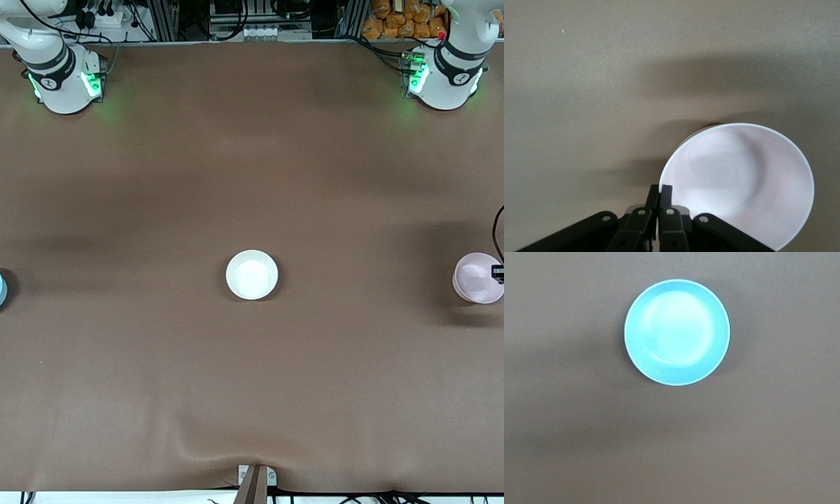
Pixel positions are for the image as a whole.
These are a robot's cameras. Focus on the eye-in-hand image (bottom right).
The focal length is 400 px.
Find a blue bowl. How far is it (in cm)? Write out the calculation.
Location: (678, 332)
Edges: (625, 350), (727, 315)
Size in the image = √((727 - 625)² + (350 - 315)²) = 108 px
Actual size ≈ 12.5 cm
Distance from the camera = focal length · actual size / size in the image = 400 · 12.5 / 108 = 46.3 cm
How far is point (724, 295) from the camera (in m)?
0.481
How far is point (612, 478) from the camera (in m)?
0.552
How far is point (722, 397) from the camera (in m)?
0.519
